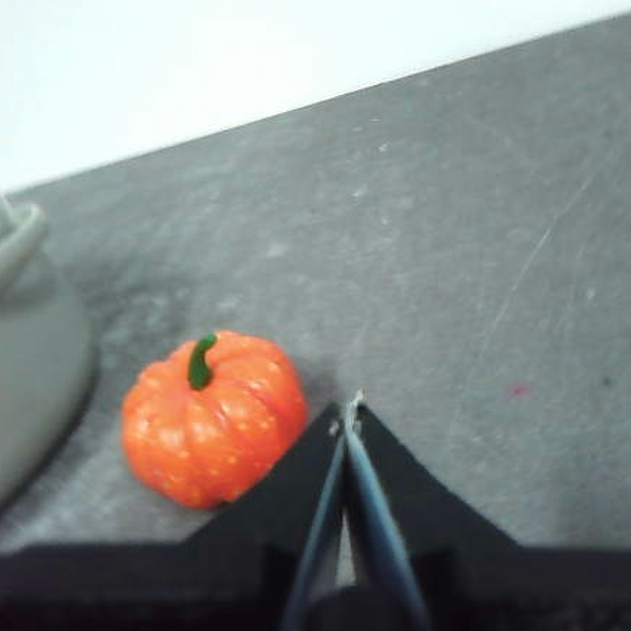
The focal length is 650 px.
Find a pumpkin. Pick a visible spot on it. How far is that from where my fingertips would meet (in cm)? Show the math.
Where the fingertips would meet: pixel (345, 418), depth ≈ 13.4 cm
Pumpkin: pixel (213, 420), depth ≈ 26.5 cm
Forward = object depth − fingertip depth = 26.5 − 13.4 = 13.1 cm
Right of the fingertips ≈ -5.4 cm
Down from the fingertips ≈ 2.6 cm
Distance = √(forward² + right² + down²) = √(13.1² + (-5.4)² + 2.6²) = 14.4 cm
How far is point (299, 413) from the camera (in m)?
0.290
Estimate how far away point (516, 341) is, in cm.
31.6
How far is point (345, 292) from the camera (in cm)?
40.3
